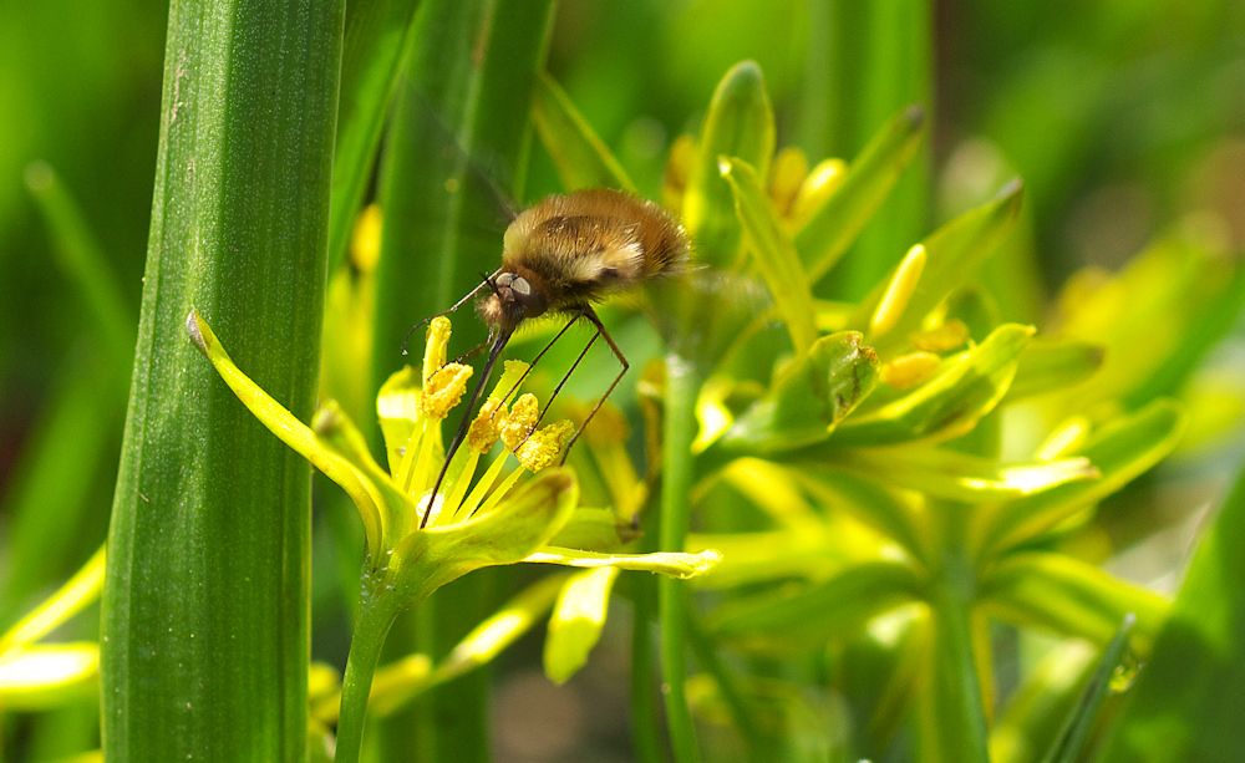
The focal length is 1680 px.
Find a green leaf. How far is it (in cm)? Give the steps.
Pixel: (961, 473)
Opposite edges: (834, 463), (1096, 476)
Span in pixels = √((1096 − 834)² + (476 − 463)²) = 262 px
Physical span ≈ 1.2 cm
Depth = focal length × physical span ÷ span in pixels = 1680 × 1.2 ÷ 262 = 7.7 cm
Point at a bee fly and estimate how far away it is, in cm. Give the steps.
Pixel: (570, 275)
Opposite edges: (426, 519), (640, 198)
Span in pixels = √((640 − 426)² + (519 − 198)²) = 386 px
Physical span ≈ 1.7 cm
Depth = focal length × physical span ÷ span in pixels = 1680 × 1.7 ÷ 386 = 7.4 cm
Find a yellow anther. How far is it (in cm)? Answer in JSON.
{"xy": [898, 291], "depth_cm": 7.6}
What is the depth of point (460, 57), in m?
0.081
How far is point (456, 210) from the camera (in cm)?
8.1
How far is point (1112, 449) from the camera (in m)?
0.082
